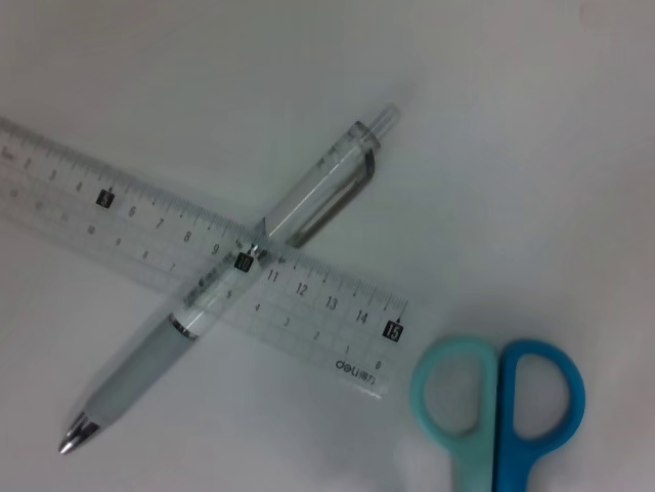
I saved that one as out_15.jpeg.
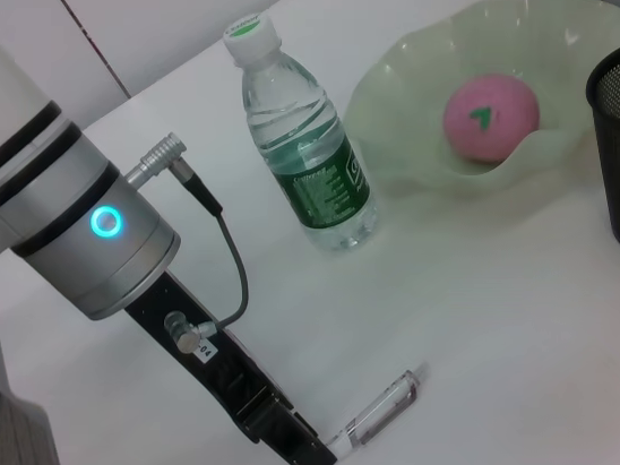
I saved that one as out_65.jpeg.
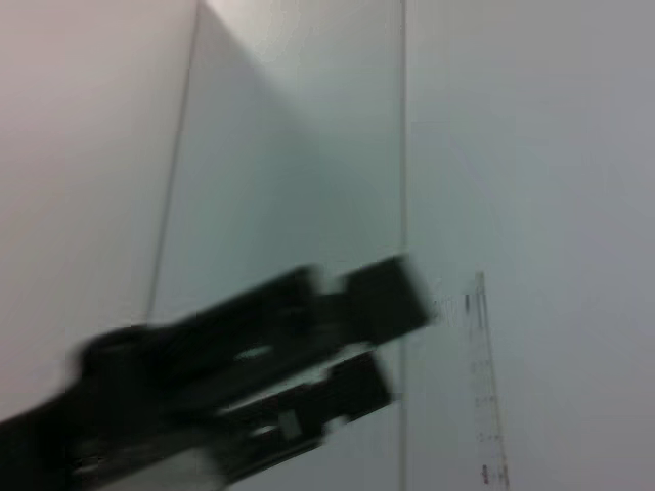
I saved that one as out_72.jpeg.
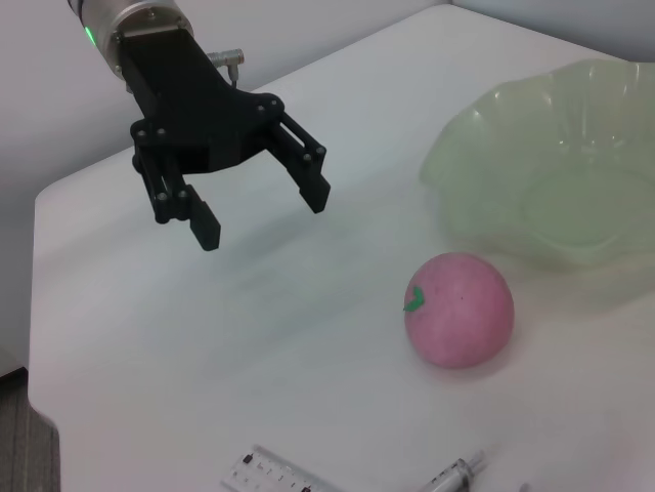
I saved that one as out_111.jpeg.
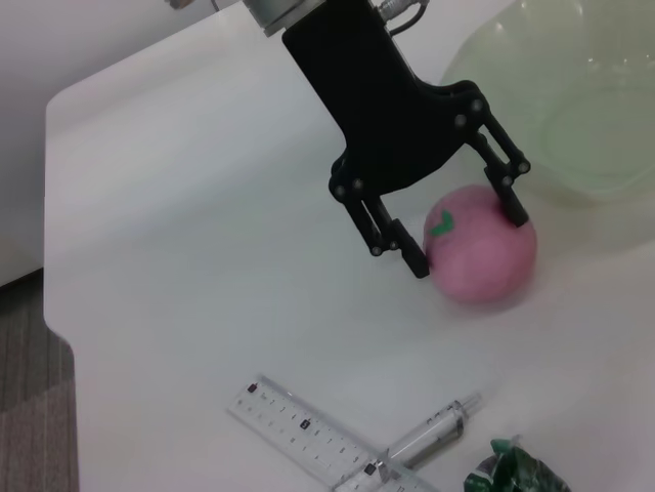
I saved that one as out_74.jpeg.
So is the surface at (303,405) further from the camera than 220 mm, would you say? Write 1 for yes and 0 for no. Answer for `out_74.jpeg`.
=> 1
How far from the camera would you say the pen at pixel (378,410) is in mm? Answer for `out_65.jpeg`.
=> 398 mm.
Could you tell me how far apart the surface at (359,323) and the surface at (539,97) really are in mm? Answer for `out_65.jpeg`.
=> That's roughly 244 mm.
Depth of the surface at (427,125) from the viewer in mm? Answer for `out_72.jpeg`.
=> Close to 626 mm.
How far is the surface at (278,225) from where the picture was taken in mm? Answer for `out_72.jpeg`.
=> Roughly 719 mm from the viewpoint.
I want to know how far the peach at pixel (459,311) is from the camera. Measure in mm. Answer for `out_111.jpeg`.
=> About 339 mm from the camera.
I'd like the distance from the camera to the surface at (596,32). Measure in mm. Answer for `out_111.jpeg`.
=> Around 640 mm.
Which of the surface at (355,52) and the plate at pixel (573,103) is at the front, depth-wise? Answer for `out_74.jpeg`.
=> Closer: the surface at (355,52)
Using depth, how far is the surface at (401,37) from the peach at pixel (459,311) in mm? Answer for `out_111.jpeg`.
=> It's about 562 mm.
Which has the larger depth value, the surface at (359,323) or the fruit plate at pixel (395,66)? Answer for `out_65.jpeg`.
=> Probably the fruit plate at pixel (395,66).
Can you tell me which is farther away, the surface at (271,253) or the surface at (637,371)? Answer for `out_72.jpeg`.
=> Probably the surface at (271,253).
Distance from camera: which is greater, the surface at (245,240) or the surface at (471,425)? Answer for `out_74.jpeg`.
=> the surface at (245,240)
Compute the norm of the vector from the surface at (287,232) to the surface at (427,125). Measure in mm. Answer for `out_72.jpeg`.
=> It's about 198 mm.
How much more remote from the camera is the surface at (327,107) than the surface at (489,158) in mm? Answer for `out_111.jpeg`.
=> 229 mm.
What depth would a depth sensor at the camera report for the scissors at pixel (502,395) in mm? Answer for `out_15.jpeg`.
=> It's about 193 mm away.
